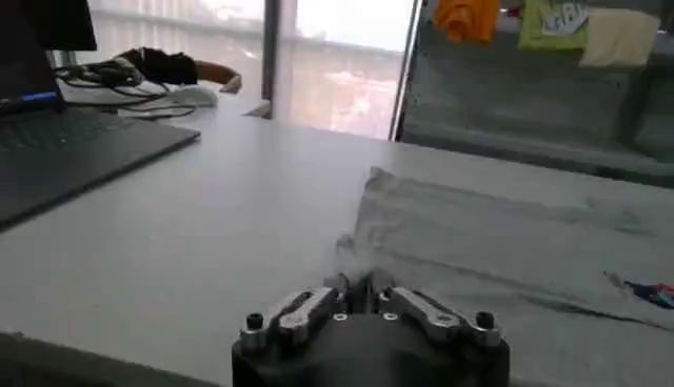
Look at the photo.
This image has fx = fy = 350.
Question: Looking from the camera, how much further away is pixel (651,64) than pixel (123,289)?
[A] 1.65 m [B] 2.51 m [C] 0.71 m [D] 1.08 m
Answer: D

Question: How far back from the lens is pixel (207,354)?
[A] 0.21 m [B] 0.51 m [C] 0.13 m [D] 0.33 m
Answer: A

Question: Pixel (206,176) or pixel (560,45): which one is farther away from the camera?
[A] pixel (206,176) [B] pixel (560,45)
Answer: B

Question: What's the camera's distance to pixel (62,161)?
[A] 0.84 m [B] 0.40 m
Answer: B

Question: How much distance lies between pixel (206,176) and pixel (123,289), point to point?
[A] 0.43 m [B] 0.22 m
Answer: B

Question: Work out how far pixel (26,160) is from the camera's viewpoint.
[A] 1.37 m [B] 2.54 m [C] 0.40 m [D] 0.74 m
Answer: C

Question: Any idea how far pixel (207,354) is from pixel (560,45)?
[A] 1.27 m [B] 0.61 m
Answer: A

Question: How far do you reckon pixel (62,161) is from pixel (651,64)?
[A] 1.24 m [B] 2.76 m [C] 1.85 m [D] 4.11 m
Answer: C

